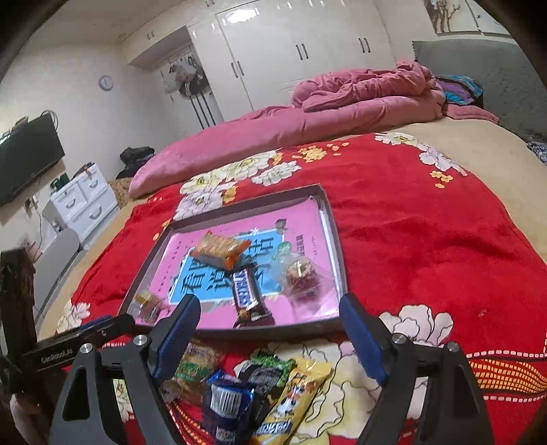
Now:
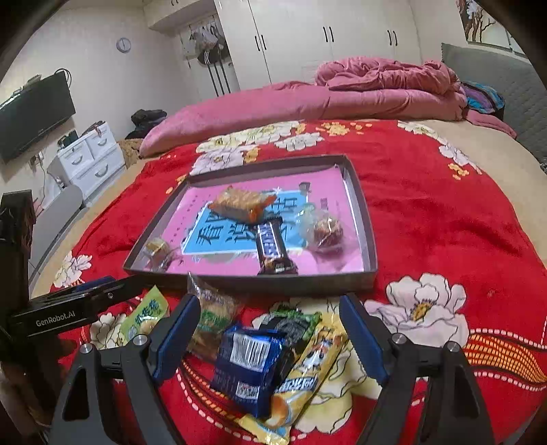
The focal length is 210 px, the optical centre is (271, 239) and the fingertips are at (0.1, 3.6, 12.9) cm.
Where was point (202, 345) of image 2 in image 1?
[189, 392]
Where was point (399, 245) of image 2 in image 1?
[379, 277]
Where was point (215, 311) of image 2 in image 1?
[196, 362]
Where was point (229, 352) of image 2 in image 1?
[210, 399]
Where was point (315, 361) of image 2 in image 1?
[287, 407]
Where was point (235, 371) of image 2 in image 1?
[215, 416]
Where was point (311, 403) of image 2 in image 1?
[290, 442]
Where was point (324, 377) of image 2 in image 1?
[300, 420]
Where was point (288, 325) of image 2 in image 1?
[262, 373]
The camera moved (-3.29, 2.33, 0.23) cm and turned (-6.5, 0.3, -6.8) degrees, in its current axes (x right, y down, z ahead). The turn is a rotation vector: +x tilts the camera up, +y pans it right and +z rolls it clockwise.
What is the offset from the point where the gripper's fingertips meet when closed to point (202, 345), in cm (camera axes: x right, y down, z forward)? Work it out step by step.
Same point in image 1: (189, 392)
Lens distortion: too large to triangulate
Estimated depth ≈ 16.1 cm
Right of the camera ≈ -6.0 cm
Down from the camera ≈ 9.3 cm
Offset = (right, down, depth) - fingertips = (-6.0, 9.3, 16.1) - (0.1, 3.6, 12.9) = (-6.1, 5.7, 3.2) cm
Between the fingers? no
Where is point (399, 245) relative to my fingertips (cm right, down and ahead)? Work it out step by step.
Same point in image 1: (379, 277)
Lens distortion: too large to triangulate
Estimated depth ≈ 19.7 cm
Right of the camera ≈ 13.9 cm
Down from the camera ≈ 0.6 cm
Offset = (right, down, depth) - fingertips = (13.9, 0.6, 19.7) - (0.1, 3.6, 12.9) = (13.8, -3.0, 6.8) cm
Between the fingers? no
